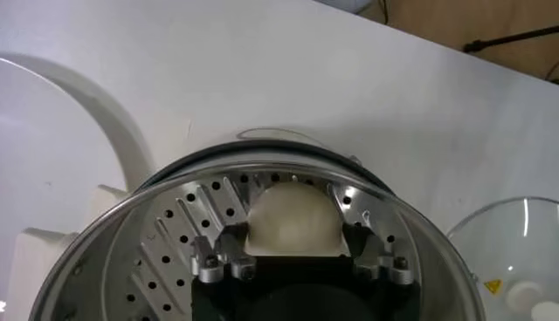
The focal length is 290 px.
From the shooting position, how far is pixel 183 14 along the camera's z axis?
33.5cm

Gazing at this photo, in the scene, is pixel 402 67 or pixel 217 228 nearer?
pixel 217 228

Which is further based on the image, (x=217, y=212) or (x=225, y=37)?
(x=225, y=37)

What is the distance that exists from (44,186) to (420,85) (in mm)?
499

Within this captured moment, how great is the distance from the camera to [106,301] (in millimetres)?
247

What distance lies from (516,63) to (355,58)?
3.785 feet

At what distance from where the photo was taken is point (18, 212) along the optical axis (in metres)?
0.360

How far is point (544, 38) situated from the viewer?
112.1 cm

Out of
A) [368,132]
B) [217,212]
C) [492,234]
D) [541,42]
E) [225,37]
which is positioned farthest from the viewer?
[541,42]

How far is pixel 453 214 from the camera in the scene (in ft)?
1.407

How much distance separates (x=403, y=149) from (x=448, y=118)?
0.075 metres

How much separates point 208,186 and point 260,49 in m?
0.203

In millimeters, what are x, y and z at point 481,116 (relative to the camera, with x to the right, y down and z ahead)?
(280, -67, 404)

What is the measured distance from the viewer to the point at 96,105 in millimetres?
346

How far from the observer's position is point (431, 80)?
15.17 inches

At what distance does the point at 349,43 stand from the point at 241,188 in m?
0.247

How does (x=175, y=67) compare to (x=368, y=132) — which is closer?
(x=175, y=67)

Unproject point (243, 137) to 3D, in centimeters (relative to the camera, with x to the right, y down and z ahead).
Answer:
(-5.1, -3.4, 37.4)

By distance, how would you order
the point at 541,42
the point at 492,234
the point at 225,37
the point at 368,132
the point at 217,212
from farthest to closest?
the point at 541,42, the point at 492,234, the point at 368,132, the point at 225,37, the point at 217,212

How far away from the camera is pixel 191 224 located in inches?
9.28

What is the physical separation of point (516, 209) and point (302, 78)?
14.96 inches

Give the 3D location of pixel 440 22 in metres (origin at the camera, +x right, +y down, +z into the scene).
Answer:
(0.593, -0.532, 1.078)

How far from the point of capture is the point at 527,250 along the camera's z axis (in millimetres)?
452
